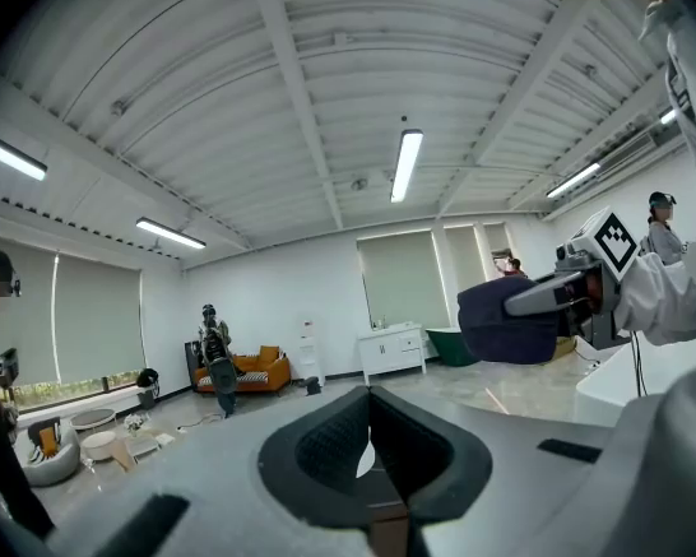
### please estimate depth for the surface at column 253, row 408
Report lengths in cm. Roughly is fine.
225 cm

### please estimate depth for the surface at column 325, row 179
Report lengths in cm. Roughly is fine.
208 cm

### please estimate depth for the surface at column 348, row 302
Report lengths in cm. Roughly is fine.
342 cm

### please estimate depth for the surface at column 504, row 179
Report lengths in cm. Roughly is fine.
246 cm

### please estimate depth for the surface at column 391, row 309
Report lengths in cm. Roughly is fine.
340 cm

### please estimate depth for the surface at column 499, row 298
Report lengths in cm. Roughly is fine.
20 cm

